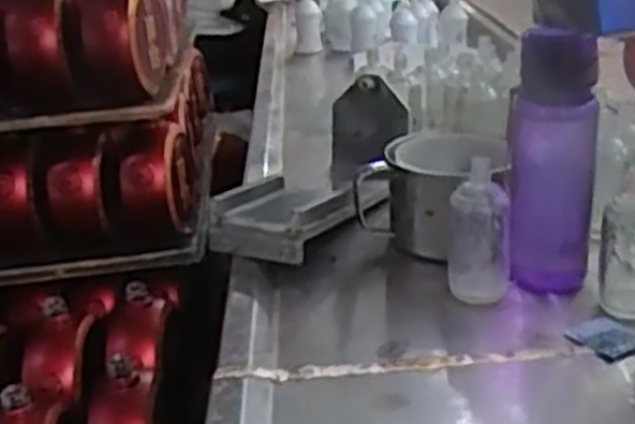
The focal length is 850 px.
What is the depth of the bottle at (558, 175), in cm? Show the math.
Opposite edges: (558, 28), (540, 293)
Physical span: about 22.7 cm
Span in pixels = sqrt((558 - 540)^2 + (293 - 28)^2) = 266 px
Distance from the camera = focal length * physical span / span in pixels = 850 * 22.7 / 266 = 72.5 cm
